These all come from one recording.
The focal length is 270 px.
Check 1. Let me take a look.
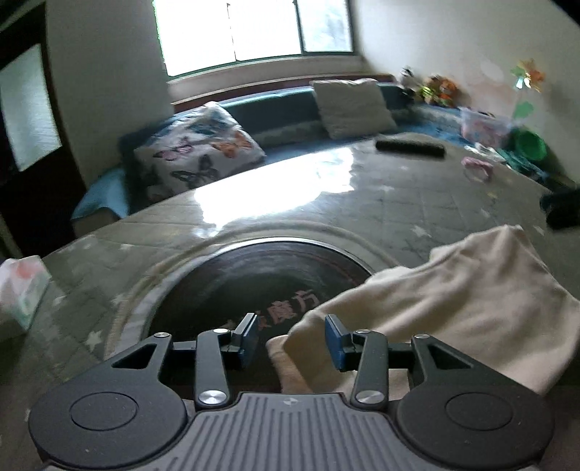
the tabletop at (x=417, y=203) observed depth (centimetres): 34.3
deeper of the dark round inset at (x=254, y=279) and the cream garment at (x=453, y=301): dark round inset
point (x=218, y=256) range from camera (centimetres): 30.4
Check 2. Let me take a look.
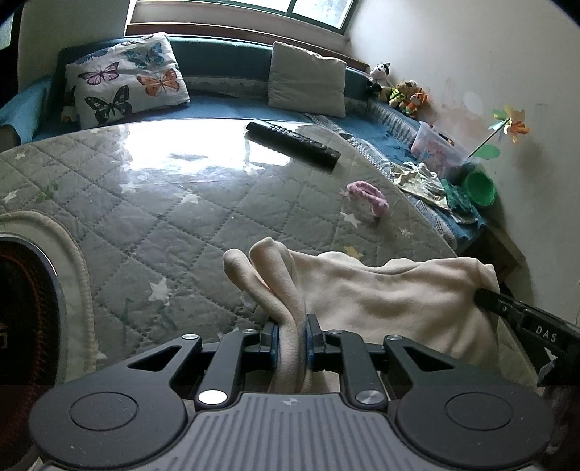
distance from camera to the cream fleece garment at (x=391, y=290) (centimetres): 21.9
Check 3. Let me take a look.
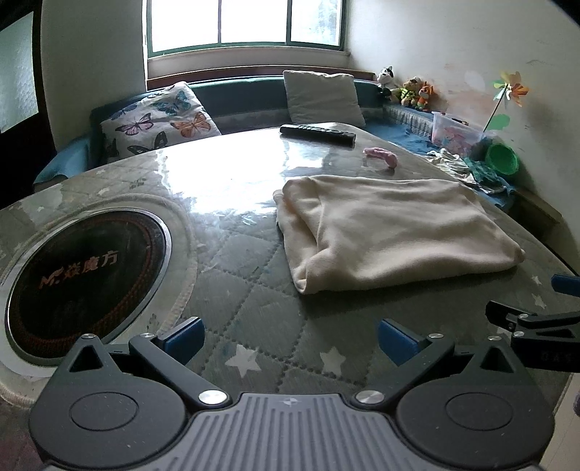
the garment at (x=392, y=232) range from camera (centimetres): 24.5
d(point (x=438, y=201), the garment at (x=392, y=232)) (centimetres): 10.4
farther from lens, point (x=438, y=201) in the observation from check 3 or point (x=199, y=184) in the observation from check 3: point (x=199, y=184) in the observation from check 3
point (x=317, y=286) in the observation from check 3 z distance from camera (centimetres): 19.5
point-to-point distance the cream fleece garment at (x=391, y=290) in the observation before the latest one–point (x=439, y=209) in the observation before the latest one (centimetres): 117.2
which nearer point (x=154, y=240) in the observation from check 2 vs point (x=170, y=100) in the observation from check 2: point (x=154, y=240) in the observation from check 2
